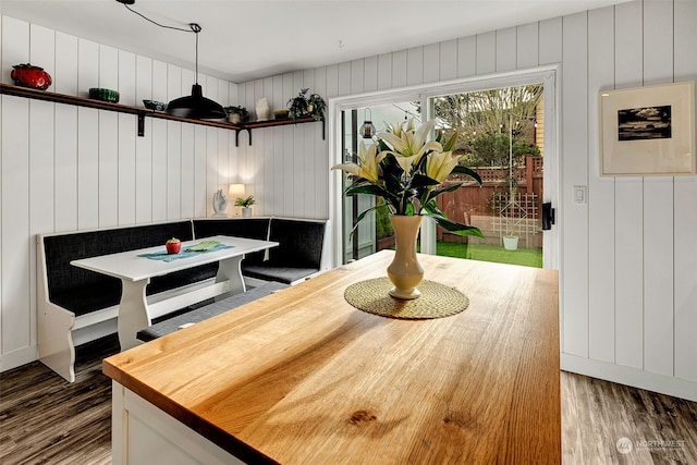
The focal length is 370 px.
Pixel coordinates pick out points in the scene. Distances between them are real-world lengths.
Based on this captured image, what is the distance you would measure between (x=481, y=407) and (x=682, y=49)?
275cm

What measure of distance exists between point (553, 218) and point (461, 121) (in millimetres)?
1046

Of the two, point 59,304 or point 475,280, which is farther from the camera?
point 59,304

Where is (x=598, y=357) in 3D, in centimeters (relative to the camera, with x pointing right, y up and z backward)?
(171, -86, -255)

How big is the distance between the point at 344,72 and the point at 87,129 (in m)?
2.22

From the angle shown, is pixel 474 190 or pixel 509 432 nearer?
pixel 509 432

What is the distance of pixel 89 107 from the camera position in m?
2.97

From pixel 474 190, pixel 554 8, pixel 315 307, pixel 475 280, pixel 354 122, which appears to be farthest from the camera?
pixel 354 122

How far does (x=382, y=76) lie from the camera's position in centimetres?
329

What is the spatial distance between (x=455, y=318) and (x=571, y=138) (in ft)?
7.01

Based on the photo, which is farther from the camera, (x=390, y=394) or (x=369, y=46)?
(x=369, y=46)

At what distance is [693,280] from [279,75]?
3.81 metres

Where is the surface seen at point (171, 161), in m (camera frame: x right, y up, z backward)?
(-1.72, 0.69, -3.63)

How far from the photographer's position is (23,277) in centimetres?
270

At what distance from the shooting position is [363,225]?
145 inches

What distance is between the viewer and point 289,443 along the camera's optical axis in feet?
1.73

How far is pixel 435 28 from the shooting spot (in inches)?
108

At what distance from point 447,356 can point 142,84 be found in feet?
12.0

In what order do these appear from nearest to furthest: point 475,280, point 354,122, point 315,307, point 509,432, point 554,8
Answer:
point 509,432, point 315,307, point 475,280, point 554,8, point 354,122

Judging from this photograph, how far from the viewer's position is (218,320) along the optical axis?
102 cm

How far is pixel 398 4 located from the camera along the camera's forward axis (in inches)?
95.0

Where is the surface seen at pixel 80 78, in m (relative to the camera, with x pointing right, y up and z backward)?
(-2.12, 1.21, -2.94)

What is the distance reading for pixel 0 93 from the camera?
8.18 ft
